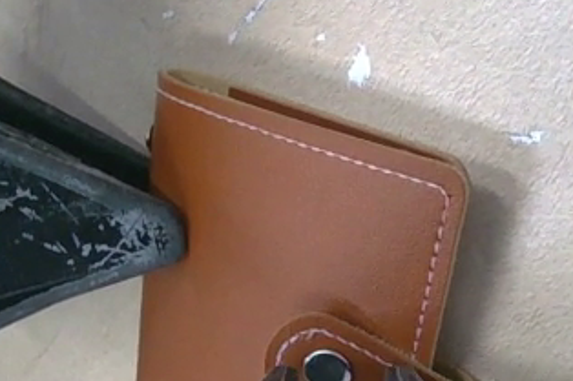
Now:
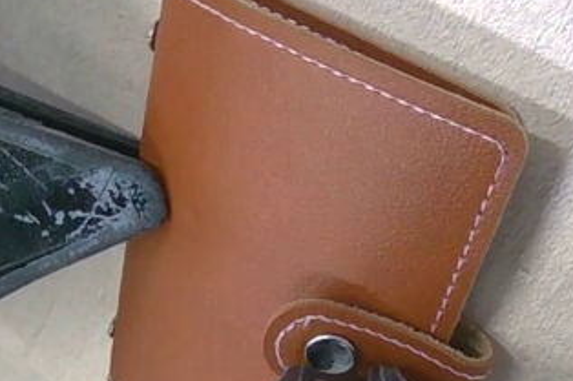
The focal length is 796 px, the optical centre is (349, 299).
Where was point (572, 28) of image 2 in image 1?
[560, 181]
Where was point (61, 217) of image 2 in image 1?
moved
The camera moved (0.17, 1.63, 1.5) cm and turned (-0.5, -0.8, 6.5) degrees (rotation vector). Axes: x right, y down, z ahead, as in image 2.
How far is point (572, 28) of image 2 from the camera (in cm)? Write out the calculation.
Match in image 1: (560, 181)
Lens distortion: small
Without the rotation = (560, 181) rotated by (0.5, 0.8, -6.5) degrees = (557, 150)
Parallax in y = 150 - 28 = 122 px
Pixels from centre = 150 - 299 = -149 px
Depth = (focal length × move down - pixels from centre × move ahead) / parallax = (796 × 1.63 - (-149) × 1.5) / 122 = (1297.48 - (-223.5)) / 122 = 1520.98 / 122 = 12.5 cm
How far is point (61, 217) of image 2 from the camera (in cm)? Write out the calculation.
Match in image 1: it moved, so can't triangulate
Depth by eye ≈ 15.4 cm
